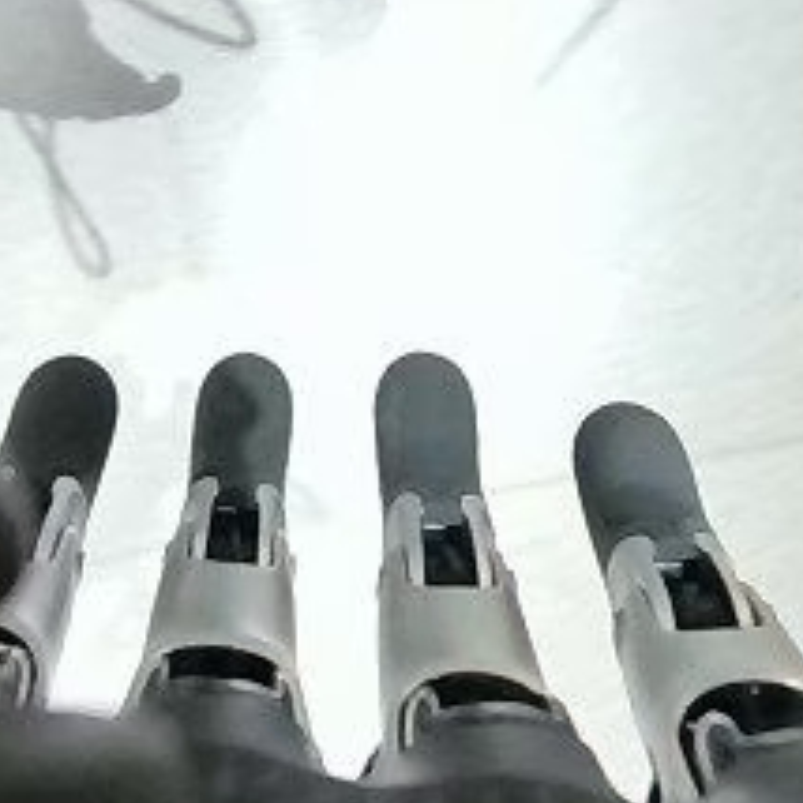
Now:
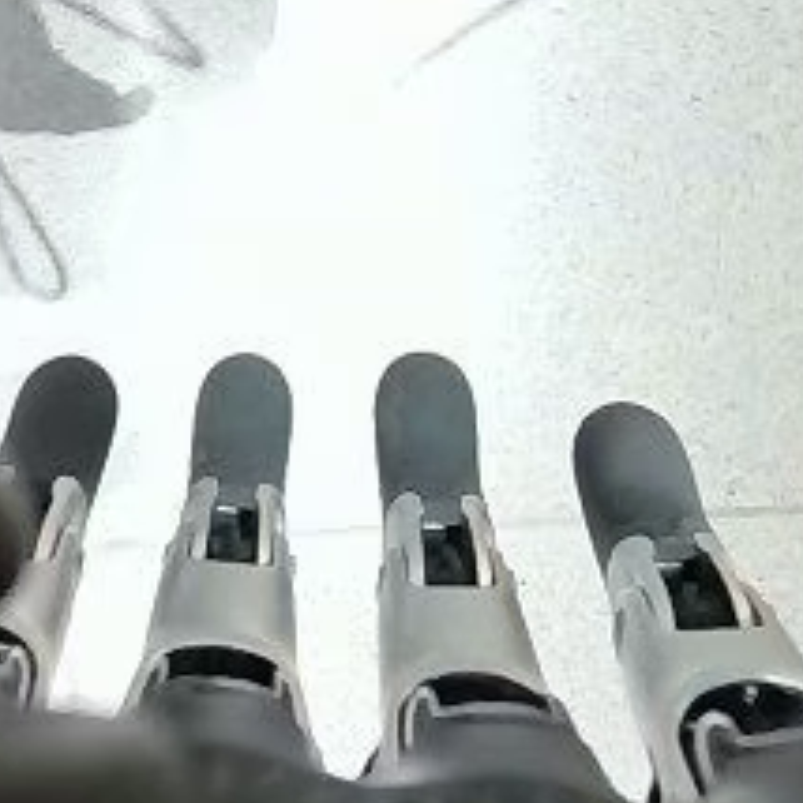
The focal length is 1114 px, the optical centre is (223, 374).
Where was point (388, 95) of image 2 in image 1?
[540, 45]
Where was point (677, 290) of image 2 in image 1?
out of view
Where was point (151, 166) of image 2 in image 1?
[316, 152]
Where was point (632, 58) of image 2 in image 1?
out of view
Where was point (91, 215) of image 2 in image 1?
[265, 208]
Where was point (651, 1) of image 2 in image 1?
out of view
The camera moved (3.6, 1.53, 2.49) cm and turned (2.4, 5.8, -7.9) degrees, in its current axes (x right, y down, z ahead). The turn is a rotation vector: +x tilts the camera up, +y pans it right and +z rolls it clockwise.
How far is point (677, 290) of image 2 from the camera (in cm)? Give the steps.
Same point in image 1: out of view, so can't triangulate
Estimated depth ≈ 54.5 cm
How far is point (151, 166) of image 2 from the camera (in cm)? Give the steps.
Same point in image 1: (316, 152)
Lens distortion: small
Without the rotation = (316, 152) rotated by (-2.4, -5.8, 7.9) degrees = (229, 208)
Disparity in x = 229 - 151 = 78 px
Pixels from centre = 229 - 223 = 6 px
Depth = (focal length · move right - pixels from centre · move ahead) / disparity = (1114 · 3.6 - 6 · 2.49) / 78 = (4010.4 - 14.94) / 78 = 3995.46 / 78 = 51.2 cm
